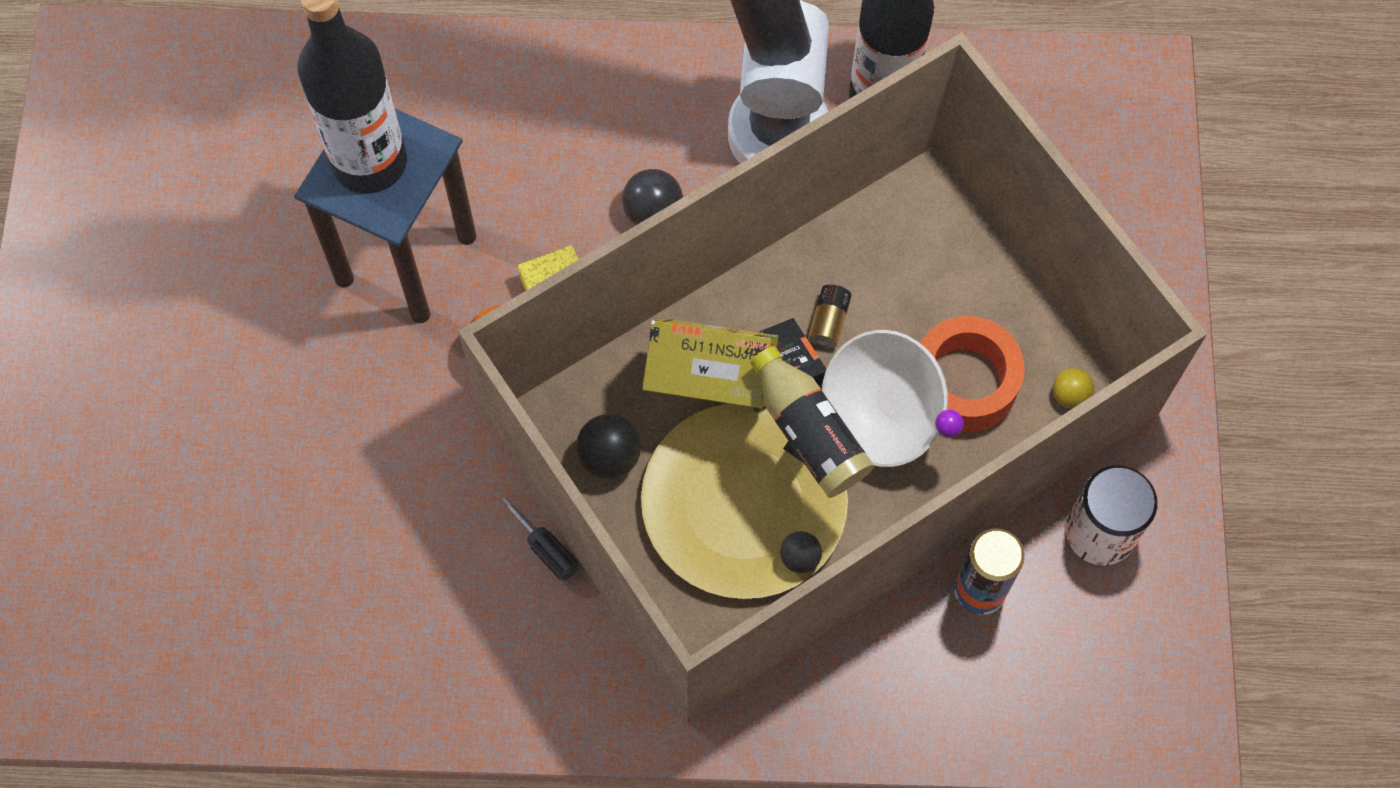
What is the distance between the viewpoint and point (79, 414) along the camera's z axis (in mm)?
2183

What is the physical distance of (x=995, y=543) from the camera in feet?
6.552

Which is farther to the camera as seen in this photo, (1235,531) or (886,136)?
(1235,531)

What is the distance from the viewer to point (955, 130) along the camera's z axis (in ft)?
7.313

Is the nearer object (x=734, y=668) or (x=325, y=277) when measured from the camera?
(x=734, y=668)

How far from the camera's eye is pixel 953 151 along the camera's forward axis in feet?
7.434

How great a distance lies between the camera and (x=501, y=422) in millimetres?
2072

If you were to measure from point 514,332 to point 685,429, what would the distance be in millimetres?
230

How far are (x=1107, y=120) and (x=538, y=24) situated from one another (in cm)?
65.4

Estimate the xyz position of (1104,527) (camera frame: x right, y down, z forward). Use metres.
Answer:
(0.398, 0.131, 2.030)

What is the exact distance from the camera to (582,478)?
2157mm

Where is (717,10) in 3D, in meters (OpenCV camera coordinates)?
(0.028, -0.611, 3.283)

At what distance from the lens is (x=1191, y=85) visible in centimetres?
233.3

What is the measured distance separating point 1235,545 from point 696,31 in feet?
3.848

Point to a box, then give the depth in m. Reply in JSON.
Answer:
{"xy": [705, 362], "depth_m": 2.067}

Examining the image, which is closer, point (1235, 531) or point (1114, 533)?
point (1114, 533)

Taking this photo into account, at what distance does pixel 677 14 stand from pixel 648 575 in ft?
4.608

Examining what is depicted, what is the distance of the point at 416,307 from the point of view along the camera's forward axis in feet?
7.163
